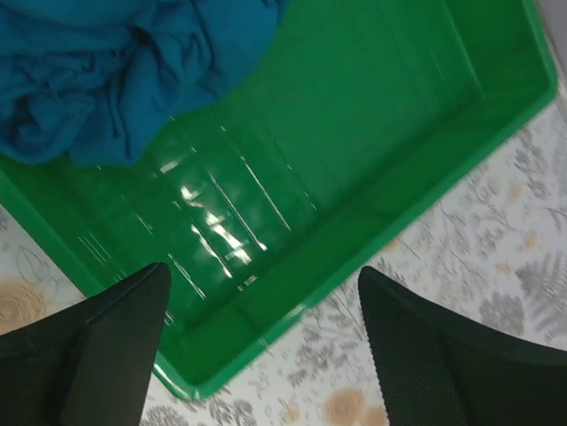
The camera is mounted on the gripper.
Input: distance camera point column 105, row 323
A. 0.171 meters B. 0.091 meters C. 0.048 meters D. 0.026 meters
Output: B
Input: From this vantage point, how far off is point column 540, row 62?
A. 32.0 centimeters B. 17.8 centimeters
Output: A
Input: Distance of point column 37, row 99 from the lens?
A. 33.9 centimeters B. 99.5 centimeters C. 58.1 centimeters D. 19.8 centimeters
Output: D
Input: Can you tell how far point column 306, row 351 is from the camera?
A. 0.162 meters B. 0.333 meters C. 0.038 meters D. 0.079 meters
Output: B
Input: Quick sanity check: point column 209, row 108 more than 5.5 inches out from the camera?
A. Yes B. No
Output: A
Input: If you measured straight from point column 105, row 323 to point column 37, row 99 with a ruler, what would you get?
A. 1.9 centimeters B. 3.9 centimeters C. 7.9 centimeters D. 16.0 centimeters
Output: D
